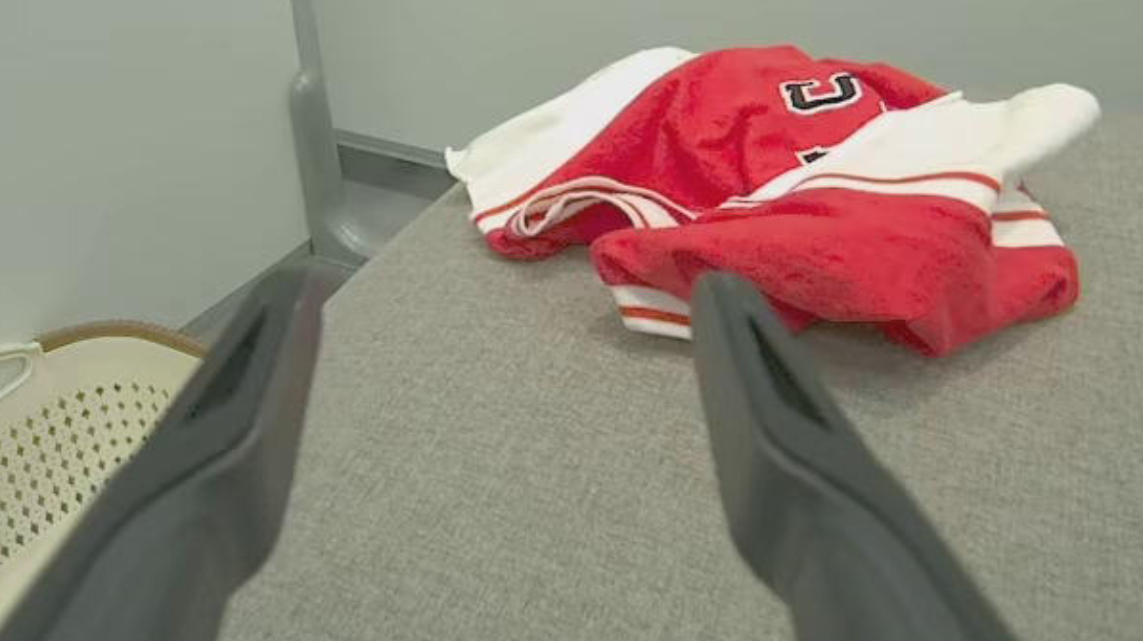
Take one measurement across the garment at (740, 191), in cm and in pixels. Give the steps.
Physical span ≈ 22.7 cm
Edge pixels: (455, 172), (1043, 212)
Span in pixels = √((1043 − 455)² + (212 − 172)²) = 589 px
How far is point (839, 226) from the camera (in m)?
0.274
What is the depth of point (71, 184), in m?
0.652
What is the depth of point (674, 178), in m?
0.367
